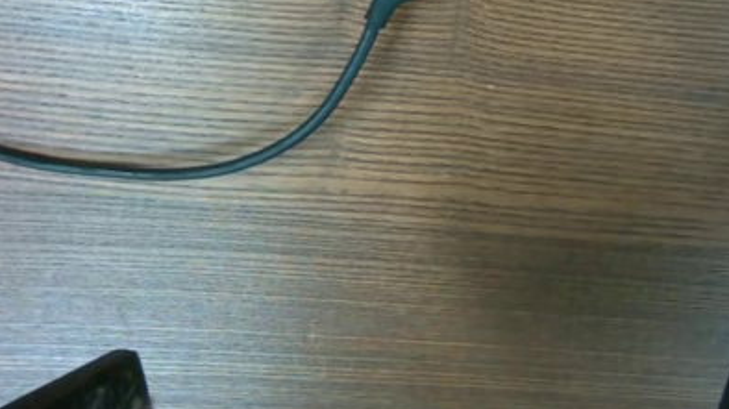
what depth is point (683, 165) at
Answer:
19.2 centimeters
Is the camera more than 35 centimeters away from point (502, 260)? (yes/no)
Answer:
No
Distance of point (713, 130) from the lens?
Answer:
18.7 centimeters
